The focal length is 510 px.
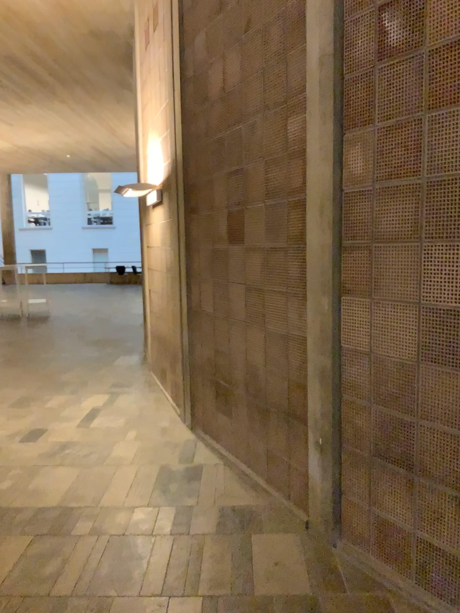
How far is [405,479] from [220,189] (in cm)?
221

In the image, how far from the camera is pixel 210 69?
3.56 meters

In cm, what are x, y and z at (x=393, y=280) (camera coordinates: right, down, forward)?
(70, -11, 223)

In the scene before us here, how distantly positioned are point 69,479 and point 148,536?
942mm

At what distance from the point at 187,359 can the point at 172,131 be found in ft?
6.32

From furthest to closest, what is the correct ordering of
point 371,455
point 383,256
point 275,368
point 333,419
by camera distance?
1. point 275,368
2. point 333,419
3. point 371,455
4. point 383,256

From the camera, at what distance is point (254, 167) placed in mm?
3123

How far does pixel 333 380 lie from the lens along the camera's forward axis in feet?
8.45

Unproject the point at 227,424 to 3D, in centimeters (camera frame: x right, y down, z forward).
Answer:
(-2, 86, 372)

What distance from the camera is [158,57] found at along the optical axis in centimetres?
445

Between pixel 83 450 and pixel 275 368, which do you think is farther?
pixel 83 450

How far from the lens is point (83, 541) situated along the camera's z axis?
2.74 m

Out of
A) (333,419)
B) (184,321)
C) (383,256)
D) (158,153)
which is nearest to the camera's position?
(383,256)

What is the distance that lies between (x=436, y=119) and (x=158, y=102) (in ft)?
10.2

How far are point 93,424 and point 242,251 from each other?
220 centimetres

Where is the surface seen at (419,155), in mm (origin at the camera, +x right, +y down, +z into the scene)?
(760, -602, 2072)

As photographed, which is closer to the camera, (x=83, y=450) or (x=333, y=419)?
(x=333, y=419)

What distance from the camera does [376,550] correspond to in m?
2.42

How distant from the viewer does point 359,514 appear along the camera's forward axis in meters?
2.50

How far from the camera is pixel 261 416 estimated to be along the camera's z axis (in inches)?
129

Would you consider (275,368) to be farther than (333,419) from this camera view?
Yes

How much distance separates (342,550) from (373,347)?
1070mm

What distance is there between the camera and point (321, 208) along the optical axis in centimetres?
252
